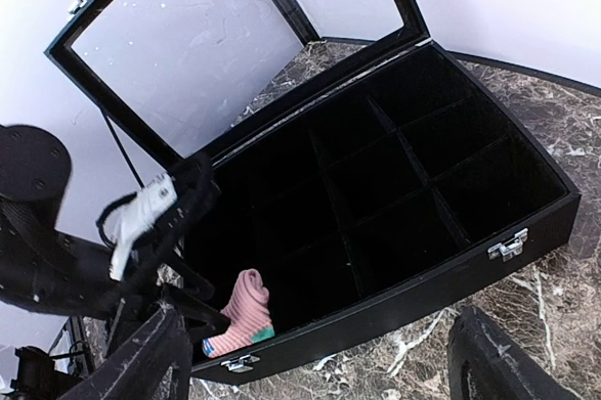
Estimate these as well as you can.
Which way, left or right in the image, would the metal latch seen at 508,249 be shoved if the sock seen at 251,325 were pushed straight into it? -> Right.
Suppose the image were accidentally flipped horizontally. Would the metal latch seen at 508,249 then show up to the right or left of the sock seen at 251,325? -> Left.
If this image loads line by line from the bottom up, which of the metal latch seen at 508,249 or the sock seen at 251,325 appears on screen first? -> The sock.
